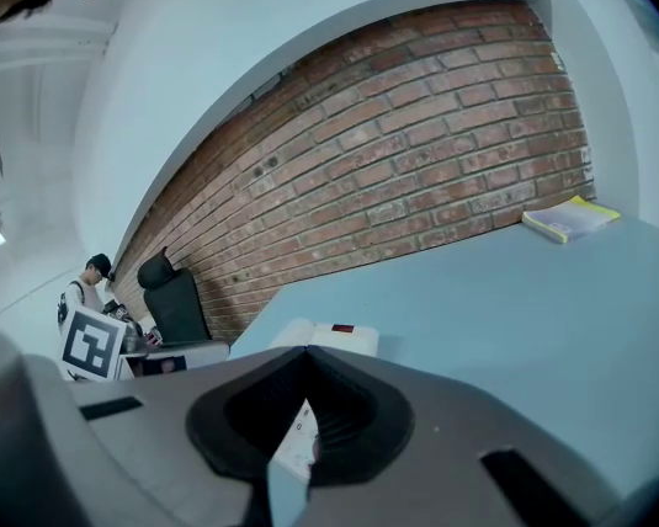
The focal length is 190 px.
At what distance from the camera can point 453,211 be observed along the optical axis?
0.484 metres

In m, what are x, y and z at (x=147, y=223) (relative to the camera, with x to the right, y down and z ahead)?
(-1.225, -0.268, 0.905)

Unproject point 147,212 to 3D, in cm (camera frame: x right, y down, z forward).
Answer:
(-117.2, -33.0, 85.7)

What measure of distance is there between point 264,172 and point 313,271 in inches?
15.75

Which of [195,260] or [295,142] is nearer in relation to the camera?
[295,142]

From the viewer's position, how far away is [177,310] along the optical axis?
2.601 feet

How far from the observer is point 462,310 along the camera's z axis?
307mm

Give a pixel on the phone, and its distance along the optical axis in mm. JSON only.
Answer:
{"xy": [331, 336], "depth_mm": 280}

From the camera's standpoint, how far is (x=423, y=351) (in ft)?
0.912

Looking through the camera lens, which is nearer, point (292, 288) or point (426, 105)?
point (426, 105)

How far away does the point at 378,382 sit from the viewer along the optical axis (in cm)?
6.5

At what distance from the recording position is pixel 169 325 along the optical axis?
32.39 inches

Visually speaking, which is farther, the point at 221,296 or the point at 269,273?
the point at 221,296

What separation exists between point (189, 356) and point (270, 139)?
2.062ft

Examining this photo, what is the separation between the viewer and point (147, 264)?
0.762 m

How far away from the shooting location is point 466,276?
376 mm

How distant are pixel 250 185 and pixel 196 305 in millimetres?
632

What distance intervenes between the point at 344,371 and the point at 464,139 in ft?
2.017
